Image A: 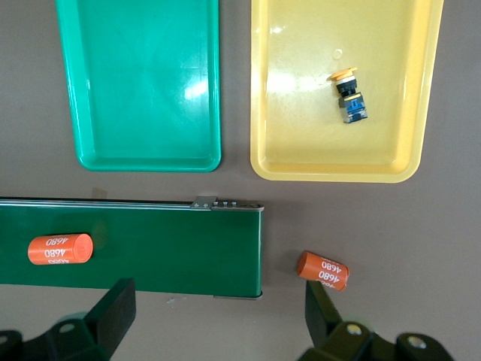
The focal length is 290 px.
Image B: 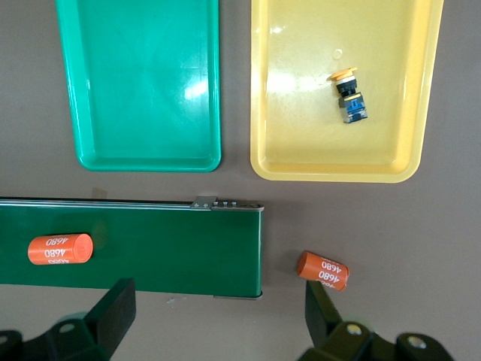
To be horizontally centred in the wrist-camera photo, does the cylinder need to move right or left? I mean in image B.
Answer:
Right
